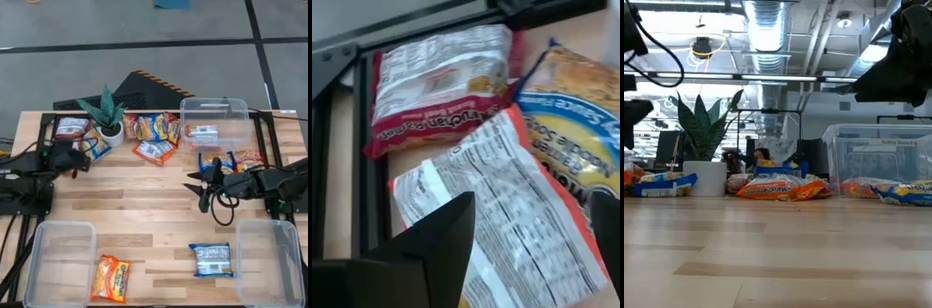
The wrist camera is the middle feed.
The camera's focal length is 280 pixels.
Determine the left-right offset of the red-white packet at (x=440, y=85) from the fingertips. left: 5.8 centimeters
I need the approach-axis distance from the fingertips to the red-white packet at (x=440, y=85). roughly 10.6 centimeters
